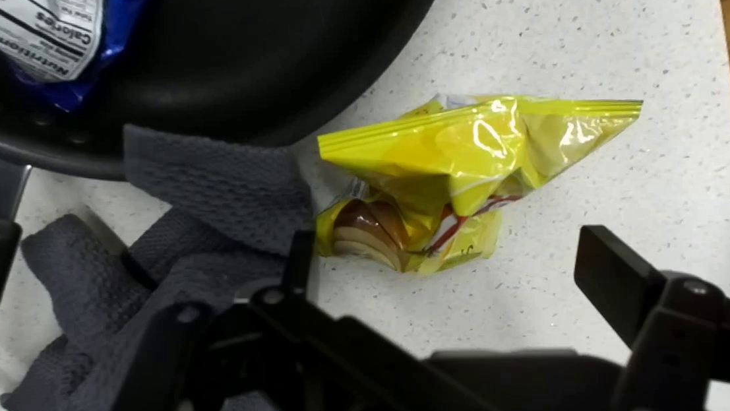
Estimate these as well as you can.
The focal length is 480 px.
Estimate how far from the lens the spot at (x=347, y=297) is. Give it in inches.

12.8 inches

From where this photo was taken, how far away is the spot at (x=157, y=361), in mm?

91 millimetres

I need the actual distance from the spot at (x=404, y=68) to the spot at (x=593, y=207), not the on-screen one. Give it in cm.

14.7 centimetres

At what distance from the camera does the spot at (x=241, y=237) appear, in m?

0.220 metres

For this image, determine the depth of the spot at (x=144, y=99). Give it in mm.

242 millimetres

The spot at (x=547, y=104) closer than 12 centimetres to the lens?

No

